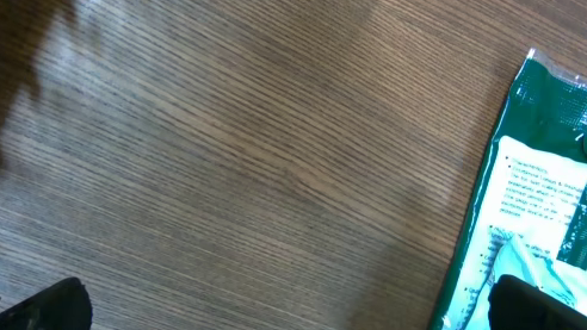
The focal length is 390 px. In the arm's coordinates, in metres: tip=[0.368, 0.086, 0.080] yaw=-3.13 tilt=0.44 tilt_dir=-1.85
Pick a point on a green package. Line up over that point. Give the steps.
Green package: pixel (573, 188)
Spot straight below the gripper: (263, 223)
Error right in the picture ≈ 0.162 m
Error up in the picture ≈ 0.017 m
Picture right, in the arm's axes = (cos(yaw), sin(yaw)) = (cos(-3.13), sin(-3.13)) = (-1.000, -0.012)
Picture up, in the arm's axes = (-sin(yaw), cos(yaw)) = (0.012, -1.000)
Move = error right × picture right + error up × picture up = 0.162 × (-1.000, -0.012) + 0.017 × (0.012, -1.000) = (-0.162, -0.019) m
Target = tip + move = (0.368, 0.086) + (-0.162, -0.019) = (0.206, 0.067) m
Distance to move = √((-0.162)² + (-0.019)²) = 0.163 m
Already lined up (within 0.02 m)? 0.163 ≥ 0.02, so no
